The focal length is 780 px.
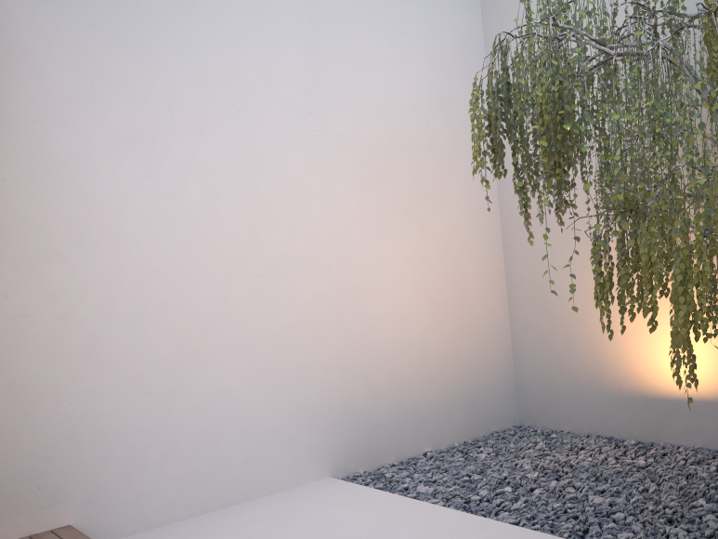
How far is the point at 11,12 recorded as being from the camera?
415 centimetres

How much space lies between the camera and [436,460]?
16.0 feet

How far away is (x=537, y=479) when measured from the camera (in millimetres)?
4033

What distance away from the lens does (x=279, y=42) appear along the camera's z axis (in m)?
4.76

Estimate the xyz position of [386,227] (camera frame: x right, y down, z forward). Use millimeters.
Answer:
(168, -258, 5026)

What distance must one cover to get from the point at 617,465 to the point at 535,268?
5.36ft

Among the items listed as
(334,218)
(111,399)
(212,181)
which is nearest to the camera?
(111,399)

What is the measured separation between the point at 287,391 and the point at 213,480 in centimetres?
60

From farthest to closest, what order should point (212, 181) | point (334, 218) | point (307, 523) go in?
1. point (334, 218)
2. point (212, 181)
3. point (307, 523)

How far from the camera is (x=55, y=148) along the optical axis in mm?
4187

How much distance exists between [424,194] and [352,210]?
0.53 meters

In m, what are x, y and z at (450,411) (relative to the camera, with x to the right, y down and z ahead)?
(0.60, 0.94, 5.19)

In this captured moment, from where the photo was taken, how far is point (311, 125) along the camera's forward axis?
4821 mm

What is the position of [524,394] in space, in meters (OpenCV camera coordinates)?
(1.14, 0.87, 5.40)

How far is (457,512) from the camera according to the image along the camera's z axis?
11.9 ft

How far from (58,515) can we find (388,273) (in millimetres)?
2115

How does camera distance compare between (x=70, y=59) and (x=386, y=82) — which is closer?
(x=70, y=59)

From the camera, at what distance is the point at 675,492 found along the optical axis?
343cm

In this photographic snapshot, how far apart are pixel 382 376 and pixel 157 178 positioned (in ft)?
5.41

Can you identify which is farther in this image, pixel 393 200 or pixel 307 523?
pixel 393 200

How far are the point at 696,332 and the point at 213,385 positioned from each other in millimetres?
2769

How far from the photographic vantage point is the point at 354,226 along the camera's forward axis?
4915 mm

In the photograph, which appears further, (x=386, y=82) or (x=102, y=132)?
(x=386, y=82)
